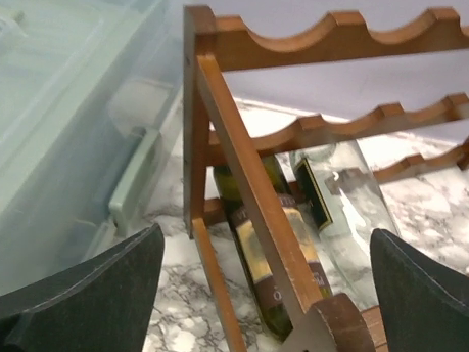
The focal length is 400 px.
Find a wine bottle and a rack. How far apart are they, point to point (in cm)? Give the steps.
Wine bottle: pixel (334, 176), depth ≈ 44.6 cm
Rack: pixel (336, 345), depth ≈ 14.8 cm
Offset in the image plane ≈ 7.9 cm
Depth offset = 44.6 - 14.8 = 29.8 cm
Straight-line distance = √(offset in the image plane² + depth offset²) = √(7.9² + 29.8²) = 30.8 cm
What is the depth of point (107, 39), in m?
0.31
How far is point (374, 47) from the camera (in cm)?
32.1
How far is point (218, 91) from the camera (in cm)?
24.5
